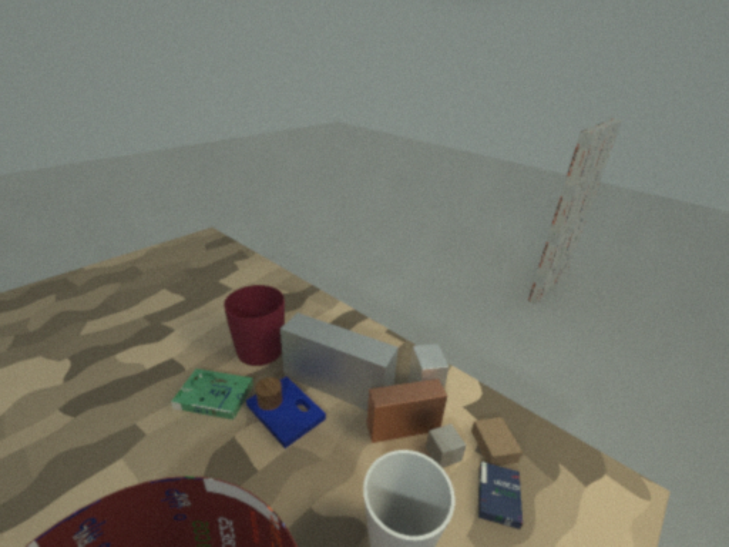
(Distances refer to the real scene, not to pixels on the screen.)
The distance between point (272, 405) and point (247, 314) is 18.4 centimetres.
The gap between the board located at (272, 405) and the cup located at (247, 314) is 4.9 centimetres.
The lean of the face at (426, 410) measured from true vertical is 0°.
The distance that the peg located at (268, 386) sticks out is 2.9 centimetres.
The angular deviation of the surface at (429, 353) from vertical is 90°.
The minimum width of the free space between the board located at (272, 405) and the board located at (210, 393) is 0.7 centimetres.
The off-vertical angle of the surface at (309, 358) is 0°.
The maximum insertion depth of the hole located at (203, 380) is 0.7 centimetres.
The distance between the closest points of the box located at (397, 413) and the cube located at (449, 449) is 1.5 centimetres.
